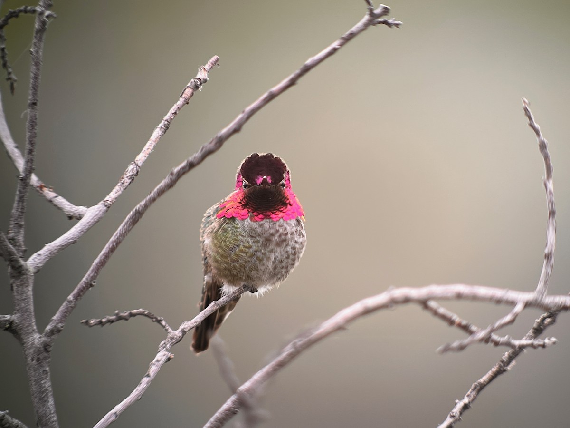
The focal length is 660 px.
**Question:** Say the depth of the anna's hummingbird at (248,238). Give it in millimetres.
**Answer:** 239mm

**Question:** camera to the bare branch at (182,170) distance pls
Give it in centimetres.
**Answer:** 17.7cm

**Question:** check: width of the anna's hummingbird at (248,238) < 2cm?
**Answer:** No

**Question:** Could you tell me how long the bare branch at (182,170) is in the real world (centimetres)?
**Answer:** 12.7cm

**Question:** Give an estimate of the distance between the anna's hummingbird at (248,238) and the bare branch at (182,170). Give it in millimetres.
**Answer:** 67mm

